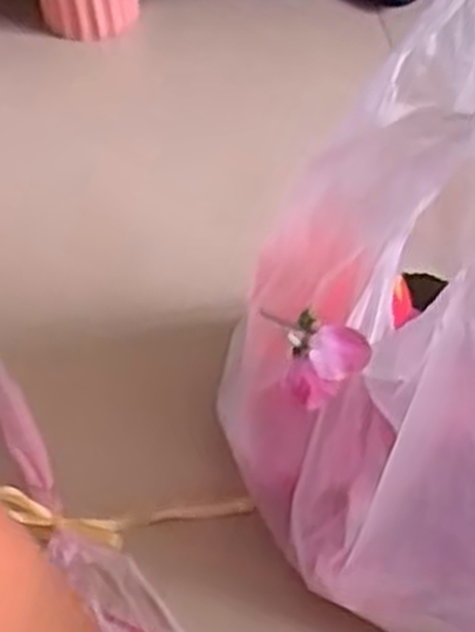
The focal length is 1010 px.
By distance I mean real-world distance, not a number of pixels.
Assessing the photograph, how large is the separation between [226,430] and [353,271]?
17.0 centimetres

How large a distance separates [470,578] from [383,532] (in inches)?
1.82

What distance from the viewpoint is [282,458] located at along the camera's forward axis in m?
0.532

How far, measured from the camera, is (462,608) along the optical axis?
0.447m

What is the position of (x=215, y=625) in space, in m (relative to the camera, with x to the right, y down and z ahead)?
(-0.012, 0.170, 0.542)

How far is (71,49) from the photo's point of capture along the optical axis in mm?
987

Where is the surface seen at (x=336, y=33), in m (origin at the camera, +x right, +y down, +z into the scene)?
(0.097, -0.265, 1.004)

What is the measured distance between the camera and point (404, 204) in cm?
44.7

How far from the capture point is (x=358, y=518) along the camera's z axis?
48.7cm

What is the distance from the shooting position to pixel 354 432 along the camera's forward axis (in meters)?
0.490

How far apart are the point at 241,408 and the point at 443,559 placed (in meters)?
0.160

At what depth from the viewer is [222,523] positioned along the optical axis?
0.588 meters

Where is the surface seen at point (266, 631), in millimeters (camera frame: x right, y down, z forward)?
(15, 172, 537)

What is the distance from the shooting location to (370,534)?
461mm

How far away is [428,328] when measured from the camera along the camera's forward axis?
1.365 feet
